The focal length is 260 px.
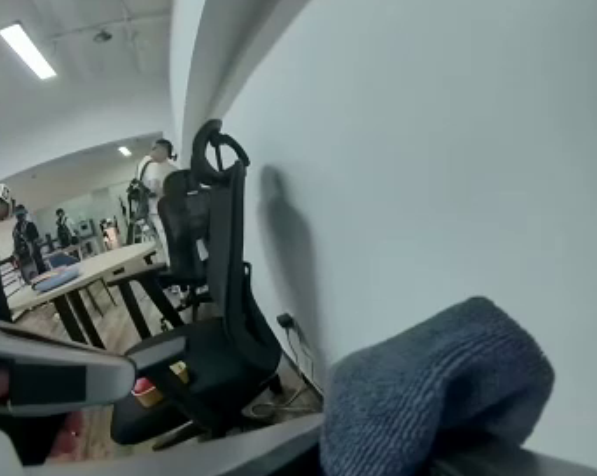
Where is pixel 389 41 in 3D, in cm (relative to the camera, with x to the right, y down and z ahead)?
(11.2, -28.7, 32.7)

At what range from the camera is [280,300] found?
1111 millimetres

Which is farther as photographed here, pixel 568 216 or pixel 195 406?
pixel 195 406

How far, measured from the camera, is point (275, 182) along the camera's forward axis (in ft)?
2.759

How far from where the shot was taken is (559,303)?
0.594ft

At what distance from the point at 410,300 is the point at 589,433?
1.075ft

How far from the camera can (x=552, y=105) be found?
0.535ft

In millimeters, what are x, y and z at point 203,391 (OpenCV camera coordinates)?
(-282, 412, 668)

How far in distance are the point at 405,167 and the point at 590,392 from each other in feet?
1.244

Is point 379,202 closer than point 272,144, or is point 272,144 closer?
point 379,202

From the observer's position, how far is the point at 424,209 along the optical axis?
34.0cm

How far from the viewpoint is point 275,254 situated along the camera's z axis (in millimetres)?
1018

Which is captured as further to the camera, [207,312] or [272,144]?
[207,312]

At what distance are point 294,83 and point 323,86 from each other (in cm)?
13.2

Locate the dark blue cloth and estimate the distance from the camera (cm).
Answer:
(421,399), 5.1 cm

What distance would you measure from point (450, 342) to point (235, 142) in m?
0.866

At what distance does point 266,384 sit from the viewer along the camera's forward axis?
1.134 m

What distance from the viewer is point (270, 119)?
2.558 feet
